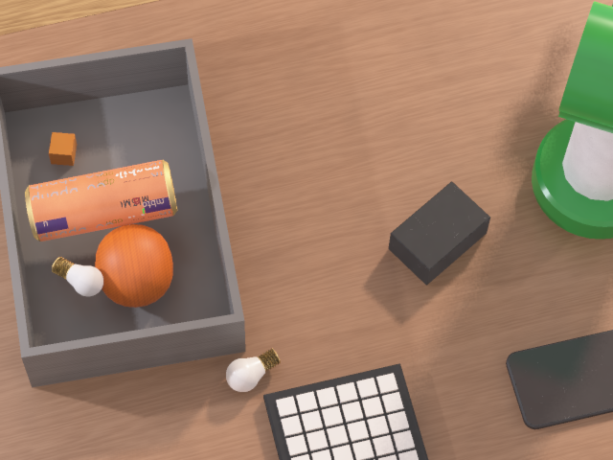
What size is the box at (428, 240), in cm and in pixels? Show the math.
Actual size ≈ 8.7 cm
Endpoints: (404, 262), (473, 202)
Apparent size = √((473 − 404)² + (262 − 202)²) = 91 px
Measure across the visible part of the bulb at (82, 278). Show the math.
Actual size ≈ 5.2 cm
Endpoints: (53, 264), (102, 288)
Apparent size = √((102 − 53)² + (288 − 264)²) = 55 px
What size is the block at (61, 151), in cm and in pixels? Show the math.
Actual size ≈ 3.0 cm
Endpoints: (61, 163), (63, 133)
Apparent size = √((63 − 61)² + (163 − 133)²) = 30 px
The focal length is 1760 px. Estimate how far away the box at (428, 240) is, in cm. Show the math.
Depth = focal length × actual size / apparent size = 1760 × 8.7 / 91 = 168.3 cm
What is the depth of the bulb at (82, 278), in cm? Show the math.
Depth = focal length × actual size / apparent size = 1760 × 5.2 / 55 = 166.4 cm
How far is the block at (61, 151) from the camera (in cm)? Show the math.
Depth = focal length × actual size / apparent size = 1760 × 3.0 / 30 = 176.0 cm
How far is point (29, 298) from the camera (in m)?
1.656
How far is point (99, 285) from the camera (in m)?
1.592
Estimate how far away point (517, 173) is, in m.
1.726
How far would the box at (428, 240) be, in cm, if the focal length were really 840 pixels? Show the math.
Depth = focal length × actual size / apparent size = 840 × 8.7 / 91 = 80.3 cm
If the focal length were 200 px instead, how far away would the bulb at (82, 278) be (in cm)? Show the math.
Depth = focal length × actual size / apparent size = 200 × 5.2 / 55 = 18.9 cm
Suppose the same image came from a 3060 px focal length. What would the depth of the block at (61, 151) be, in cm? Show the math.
Depth = focal length × actual size / apparent size = 3060 × 3.0 / 30 = 306.0 cm
